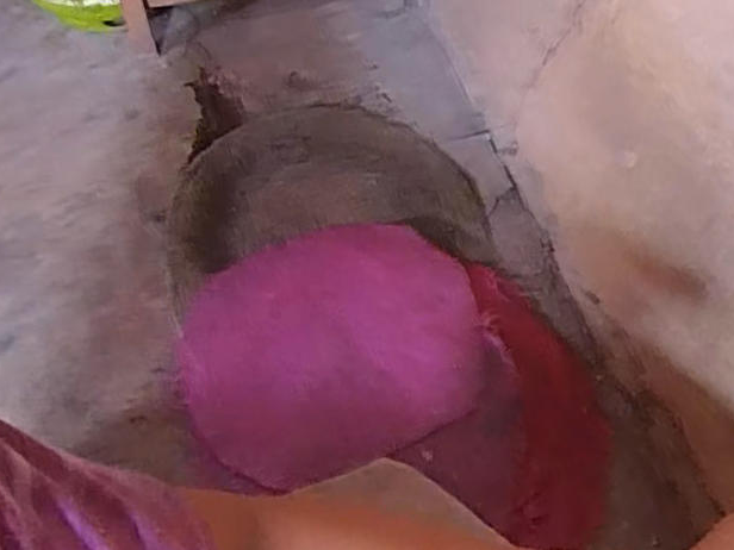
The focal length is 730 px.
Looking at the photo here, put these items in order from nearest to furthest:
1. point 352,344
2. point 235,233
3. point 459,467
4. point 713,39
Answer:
point 713,39 < point 459,467 < point 352,344 < point 235,233

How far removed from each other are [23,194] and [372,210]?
0.49 meters

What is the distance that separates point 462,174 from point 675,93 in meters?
0.42

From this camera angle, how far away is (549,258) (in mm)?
926

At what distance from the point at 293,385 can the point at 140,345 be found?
0.19m

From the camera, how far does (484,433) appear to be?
808mm

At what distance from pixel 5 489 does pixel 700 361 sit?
60.9 centimetres

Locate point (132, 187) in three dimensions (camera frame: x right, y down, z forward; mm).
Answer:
(-334, -125, 1055)

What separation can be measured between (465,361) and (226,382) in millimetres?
278

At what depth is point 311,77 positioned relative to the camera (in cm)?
123.4

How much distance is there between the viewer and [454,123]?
1124 mm

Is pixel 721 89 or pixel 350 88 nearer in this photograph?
pixel 721 89

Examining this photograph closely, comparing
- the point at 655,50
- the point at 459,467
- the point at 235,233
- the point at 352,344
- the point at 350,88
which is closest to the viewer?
the point at 655,50

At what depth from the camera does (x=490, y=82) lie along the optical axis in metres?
1.03

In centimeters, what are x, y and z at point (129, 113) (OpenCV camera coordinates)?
(-36.7, -24.9, 114.1)

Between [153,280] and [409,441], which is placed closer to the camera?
[409,441]

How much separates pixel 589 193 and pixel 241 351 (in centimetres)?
44.4

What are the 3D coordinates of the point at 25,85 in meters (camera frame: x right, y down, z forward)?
(-0.573, -0.319, 1.244)

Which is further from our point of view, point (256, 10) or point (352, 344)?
point (256, 10)

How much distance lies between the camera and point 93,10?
1.22 meters

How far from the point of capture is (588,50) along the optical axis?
2.553 ft

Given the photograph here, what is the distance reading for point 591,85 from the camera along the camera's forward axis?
0.79 meters

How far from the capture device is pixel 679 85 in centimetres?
64.3
